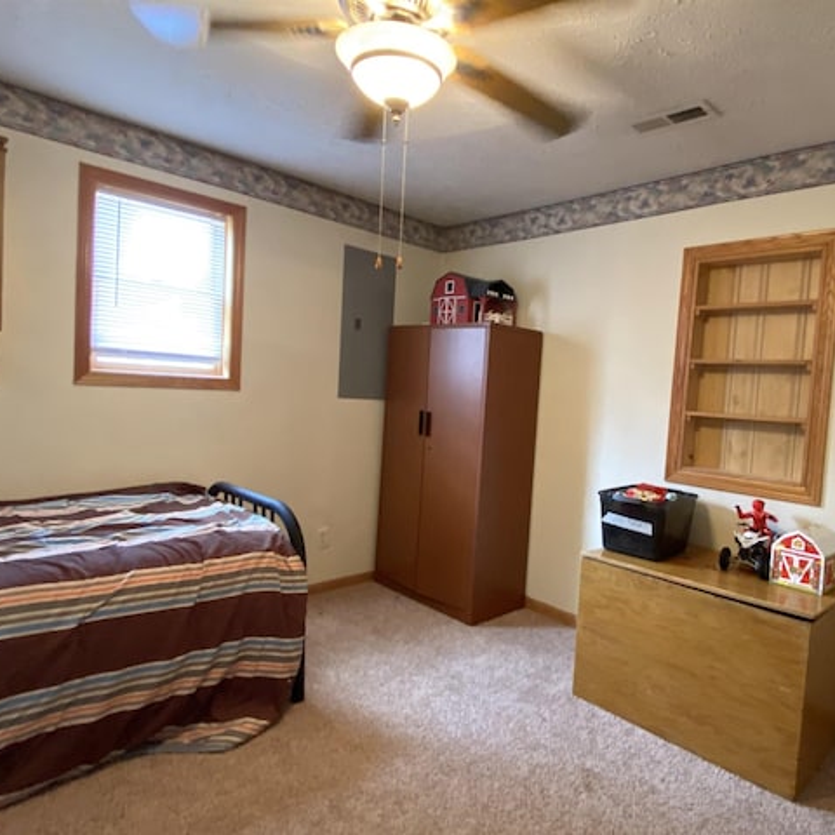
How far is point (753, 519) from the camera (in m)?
2.432
